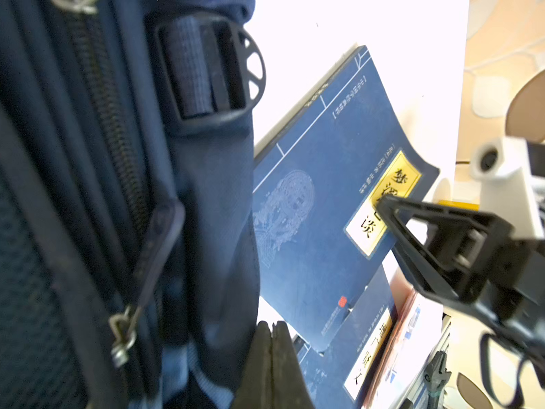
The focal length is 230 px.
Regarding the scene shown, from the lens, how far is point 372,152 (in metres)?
0.20

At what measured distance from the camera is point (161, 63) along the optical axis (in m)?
0.07

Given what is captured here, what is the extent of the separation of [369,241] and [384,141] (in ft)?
0.28

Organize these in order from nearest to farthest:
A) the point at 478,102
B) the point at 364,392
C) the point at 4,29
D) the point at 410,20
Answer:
the point at 4,29
the point at 410,20
the point at 364,392
the point at 478,102

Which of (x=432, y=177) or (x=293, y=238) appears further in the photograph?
(x=432, y=177)

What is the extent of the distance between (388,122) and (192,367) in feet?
0.72

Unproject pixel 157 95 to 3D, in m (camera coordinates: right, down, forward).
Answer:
(-0.035, -0.031, 0.070)

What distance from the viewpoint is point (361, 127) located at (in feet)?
0.61

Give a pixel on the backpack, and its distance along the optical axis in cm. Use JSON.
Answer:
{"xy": [88, 176], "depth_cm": 5.7}

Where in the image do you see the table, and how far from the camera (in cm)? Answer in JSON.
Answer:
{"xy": [301, 42], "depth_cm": 14.9}

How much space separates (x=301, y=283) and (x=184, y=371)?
0.308ft

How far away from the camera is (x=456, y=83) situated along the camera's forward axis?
32.6cm

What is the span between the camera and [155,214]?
0.225ft

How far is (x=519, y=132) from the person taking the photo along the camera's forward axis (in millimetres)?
358

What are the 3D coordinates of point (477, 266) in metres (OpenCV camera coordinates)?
(0.165, 0.046, 0.183)

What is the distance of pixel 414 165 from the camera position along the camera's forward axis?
0.23 metres

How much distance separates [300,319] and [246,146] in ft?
0.43

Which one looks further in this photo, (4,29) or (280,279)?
(280,279)

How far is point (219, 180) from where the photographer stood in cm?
8.0
